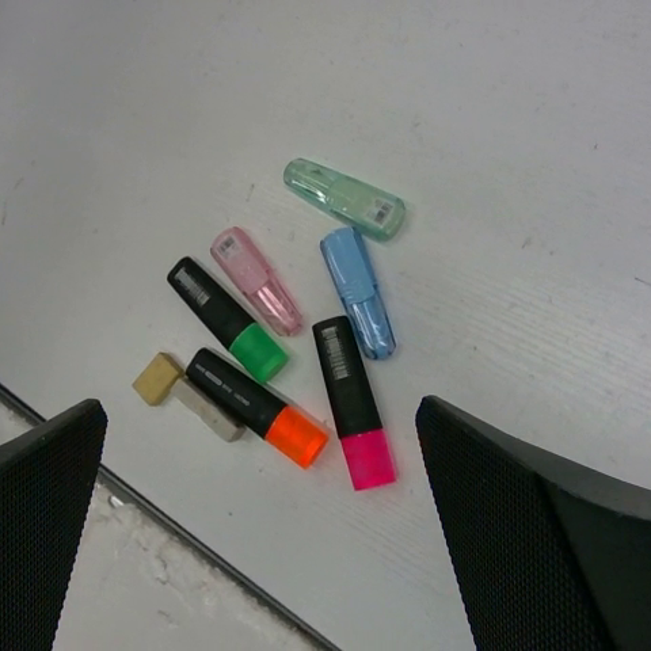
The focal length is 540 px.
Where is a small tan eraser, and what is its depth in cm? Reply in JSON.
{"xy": [153, 383], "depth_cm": 36.8}
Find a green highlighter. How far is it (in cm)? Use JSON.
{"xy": [214, 305], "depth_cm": 35.6}
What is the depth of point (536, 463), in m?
0.093
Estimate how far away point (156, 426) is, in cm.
37.7
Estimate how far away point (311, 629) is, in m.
0.327
